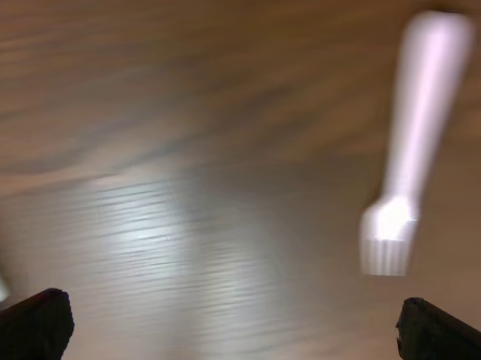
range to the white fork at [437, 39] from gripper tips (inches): 7
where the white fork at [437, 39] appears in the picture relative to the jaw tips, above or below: above
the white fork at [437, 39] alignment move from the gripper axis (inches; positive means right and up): 4, 3
